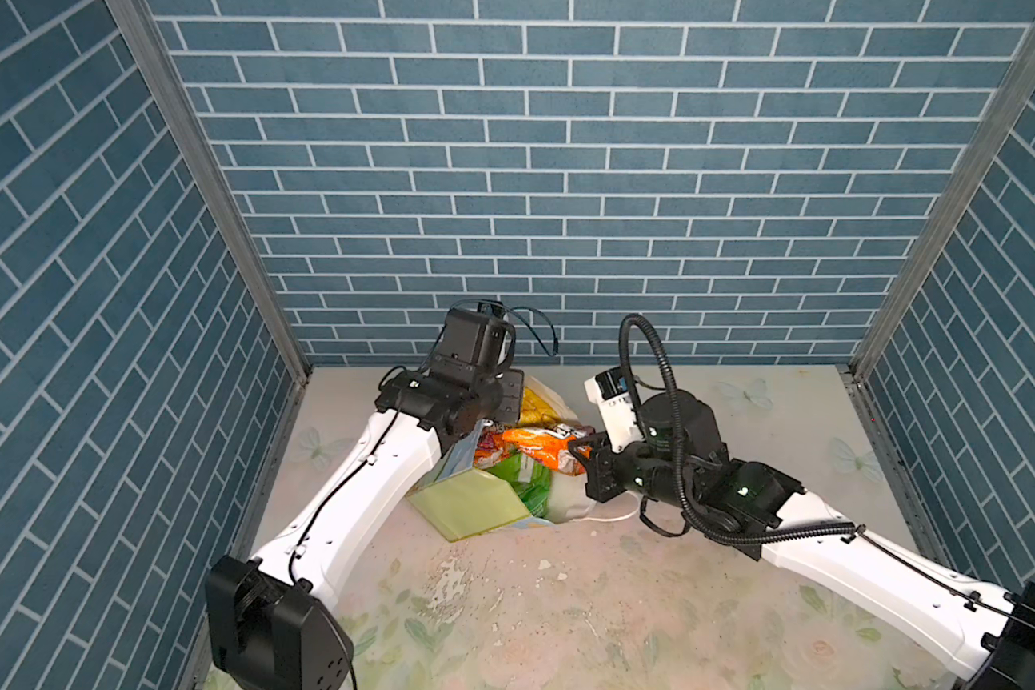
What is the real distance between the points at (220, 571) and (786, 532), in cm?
46.4
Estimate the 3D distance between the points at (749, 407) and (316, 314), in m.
0.90
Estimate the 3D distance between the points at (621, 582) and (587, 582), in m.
0.05
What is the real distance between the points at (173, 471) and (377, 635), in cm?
38.7
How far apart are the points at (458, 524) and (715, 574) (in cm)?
41.9
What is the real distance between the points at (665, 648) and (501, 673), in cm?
24.4
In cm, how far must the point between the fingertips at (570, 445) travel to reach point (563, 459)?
2.1
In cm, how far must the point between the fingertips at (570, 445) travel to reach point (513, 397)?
9.6
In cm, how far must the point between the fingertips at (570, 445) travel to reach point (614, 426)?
10.4
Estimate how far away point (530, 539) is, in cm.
98.5
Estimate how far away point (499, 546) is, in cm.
97.7
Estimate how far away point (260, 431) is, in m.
1.14
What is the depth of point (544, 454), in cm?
75.5
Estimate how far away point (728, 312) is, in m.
1.17
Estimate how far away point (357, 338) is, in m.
1.23
